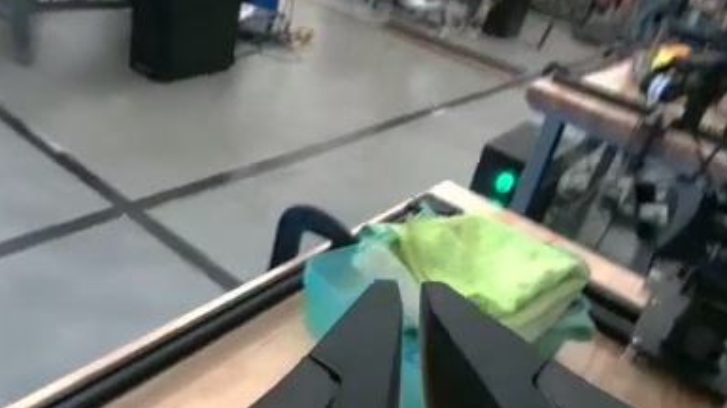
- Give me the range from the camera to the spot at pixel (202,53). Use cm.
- 373.5 centimetres.
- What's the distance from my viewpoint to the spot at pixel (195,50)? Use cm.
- 366.1 centimetres.
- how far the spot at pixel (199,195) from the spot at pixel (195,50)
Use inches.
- 56.8 inches.
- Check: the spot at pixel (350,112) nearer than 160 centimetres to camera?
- No.
